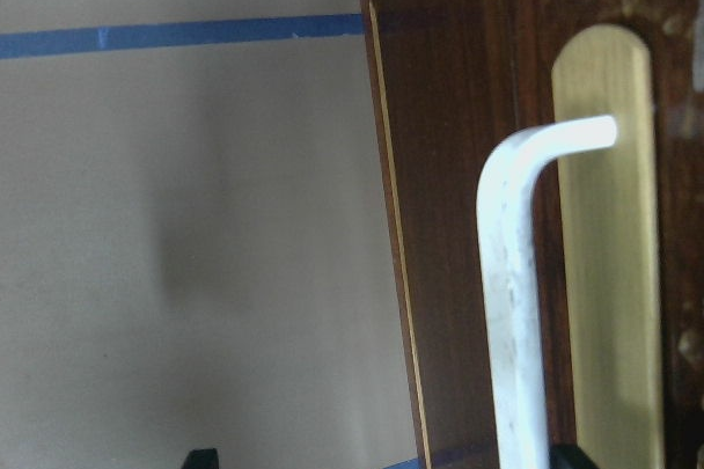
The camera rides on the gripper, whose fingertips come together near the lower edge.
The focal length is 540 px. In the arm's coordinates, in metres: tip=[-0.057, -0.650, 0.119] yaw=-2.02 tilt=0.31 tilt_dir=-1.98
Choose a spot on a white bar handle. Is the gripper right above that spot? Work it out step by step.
White bar handle: pixel (512, 170)
Where the gripper would land: (290, 355)
Error right in the image ≈ 0.020 m
Error up in the image ≈ 0.082 m
Image right, in the arm's axes = (cos(yaw), sin(yaw)) = (cos(-2.02), sin(-2.02)) = (-0.434, -0.901)
Image up, in the arm's axes = (-sin(yaw), cos(yaw)) = (0.901, -0.434)
Move = error right * image right + error up * image up = 0.020 * (-0.434, -0.901) + 0.082 * (0.901, -0.434) = (0.065, -0.054) m
Target = tip + move = (-0.057, -0.650) + (0.065, -0.054) = (0.008, -0.704) m
Distance to move = sqrt(0.065^2 + (-0.054)^2) = 0.085 m
Lined up (within 0.02 m)? 0.085 >= 0.02, so no
